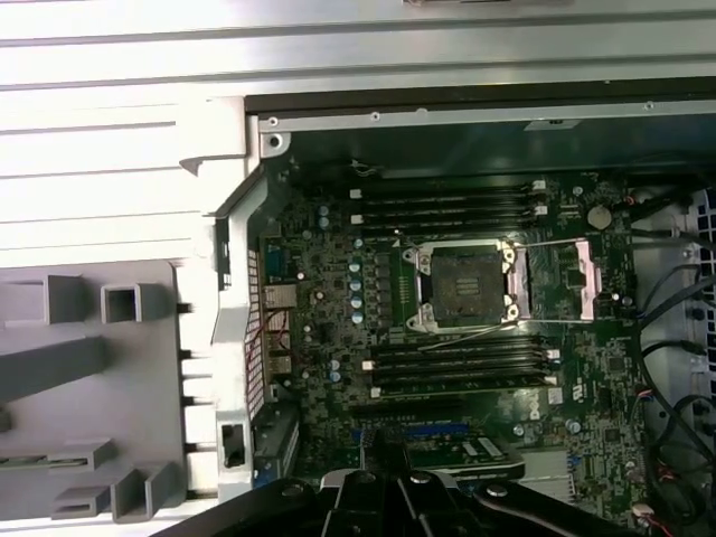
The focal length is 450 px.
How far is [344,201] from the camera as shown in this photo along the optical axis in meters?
0.362

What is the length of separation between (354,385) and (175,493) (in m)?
0.175

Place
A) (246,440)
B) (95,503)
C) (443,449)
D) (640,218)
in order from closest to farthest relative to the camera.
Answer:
(246,440)
(443,449)
(95,503)
(640,218)

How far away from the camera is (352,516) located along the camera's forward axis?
0.087 meters

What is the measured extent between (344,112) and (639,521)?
1.309 ft

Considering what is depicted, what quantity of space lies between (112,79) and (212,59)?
0.293 feet

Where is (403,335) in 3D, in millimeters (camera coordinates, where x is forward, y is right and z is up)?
(362, 38, -49)

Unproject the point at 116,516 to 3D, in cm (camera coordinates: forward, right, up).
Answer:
(32.7, -17.9, -18.0)

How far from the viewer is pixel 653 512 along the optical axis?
358 millimetres

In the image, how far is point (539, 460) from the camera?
1.162 feet

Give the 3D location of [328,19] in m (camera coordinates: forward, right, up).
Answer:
(0.385, -0.025, 0.223)

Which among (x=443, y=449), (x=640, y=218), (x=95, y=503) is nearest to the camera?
(x=443, y=449)

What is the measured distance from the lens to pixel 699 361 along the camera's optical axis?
14.88 inches

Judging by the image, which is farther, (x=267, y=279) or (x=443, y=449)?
(x=267, y=279)

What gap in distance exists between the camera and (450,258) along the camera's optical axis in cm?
36.2

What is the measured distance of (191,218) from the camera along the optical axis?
1.249 ft

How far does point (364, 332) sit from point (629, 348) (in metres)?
0.222

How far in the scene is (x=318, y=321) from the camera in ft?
1.184

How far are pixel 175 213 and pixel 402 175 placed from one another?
0.643ft

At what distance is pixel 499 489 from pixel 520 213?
0.975 feet

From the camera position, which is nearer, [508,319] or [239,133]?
[239,133]

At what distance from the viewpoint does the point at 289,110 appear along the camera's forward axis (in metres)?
0.214

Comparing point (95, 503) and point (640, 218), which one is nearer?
point (95, 503)
